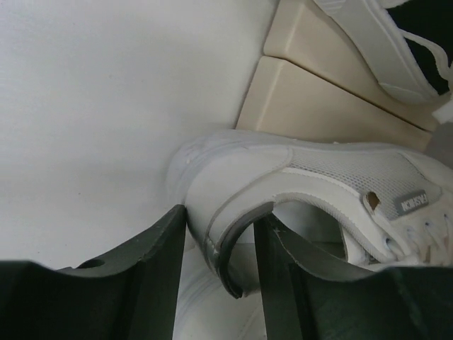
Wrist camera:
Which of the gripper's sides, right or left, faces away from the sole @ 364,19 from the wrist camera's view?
left
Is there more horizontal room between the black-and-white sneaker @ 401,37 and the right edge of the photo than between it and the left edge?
no
